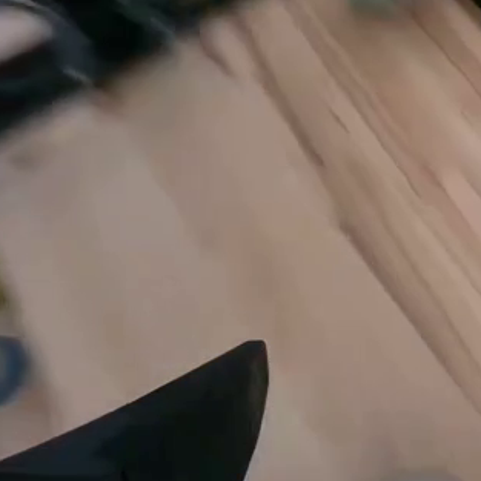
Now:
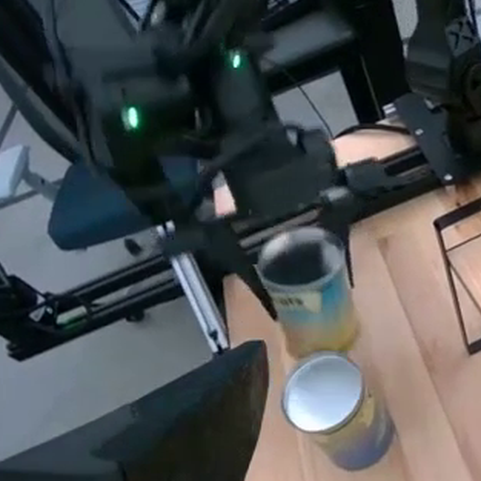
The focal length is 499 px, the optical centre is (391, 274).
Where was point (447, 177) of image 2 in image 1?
[81, 77]
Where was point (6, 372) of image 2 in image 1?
out of view
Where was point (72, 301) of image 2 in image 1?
out of view
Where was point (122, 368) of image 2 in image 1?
out of view
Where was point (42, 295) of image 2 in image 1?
out of view
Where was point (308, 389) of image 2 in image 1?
out of view
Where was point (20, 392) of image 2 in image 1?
out of view
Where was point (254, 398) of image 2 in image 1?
on the gripper
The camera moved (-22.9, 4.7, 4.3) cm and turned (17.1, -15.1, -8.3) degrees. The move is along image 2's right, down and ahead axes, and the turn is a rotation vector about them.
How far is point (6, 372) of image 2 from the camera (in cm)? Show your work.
Match in image 1: out of view, so can't triangulate
Estimated depth ~ 186.6 cm
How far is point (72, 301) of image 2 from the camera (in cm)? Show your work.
Match in image 1: out of view, so can't triangulate
Estimated depth ~ 65.0 cm
